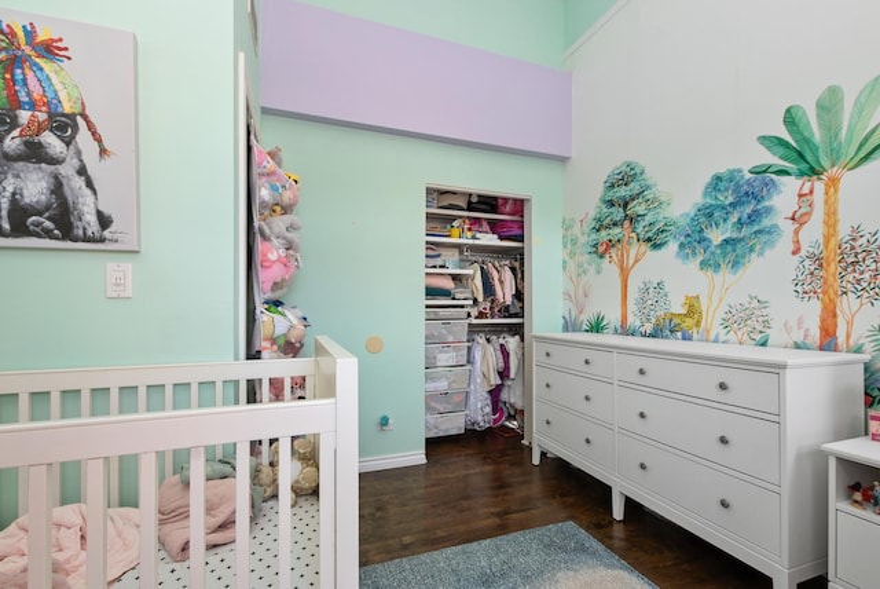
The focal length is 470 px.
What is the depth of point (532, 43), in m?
3.586
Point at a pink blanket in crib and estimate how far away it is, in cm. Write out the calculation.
Pixel: (182, 515)
Edge pixels: (160, 530), (234, 498)
Size in the image = sqrt((234 - 160)^2 + (530 - 498)^2) = 81 px
Actual size: about 27.9 cm
Depth = focal length * actual size / size in the image = 470 * 27.9 / 81 = 161.9 cm
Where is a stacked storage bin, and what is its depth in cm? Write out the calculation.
Pixel: (446, 370)
Edge pixels: (444, 435), (447, 308)
Size in the image = sqrt((447 - 444)^2 + (435 - 308)^2) = 127 px
Actual size: about 99.6 cm
Depth = focal length * actual size / size in the image = 470 * 99.6 / 127 = 368.6 cm
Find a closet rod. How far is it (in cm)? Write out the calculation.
Pixel: (488, 255)
Edge pixels: (461, 253), (521, 258)
Size in the image = sqrt((521 - 461)^2 + (258 - 253)^2) = 60 px
Actual size: about 53.8 cm
Depth = focal length * actual size / size in the image = 470 * 53.8 / 60 = 421.4 cm
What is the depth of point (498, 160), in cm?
354.0
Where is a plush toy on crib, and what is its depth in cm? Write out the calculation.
Pixel: (297, 471)
Edge pixels: (263, 497), (314, 452)
Size in the image = sqrt((314 - 263)^2 + (497 - 452)^2) = 68 px
Actual size: about 28.5 cm
Depth = focal length * actual size / size in the image = 470 * 28.5 / 68 = 197.0 cm
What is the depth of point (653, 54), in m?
2.898
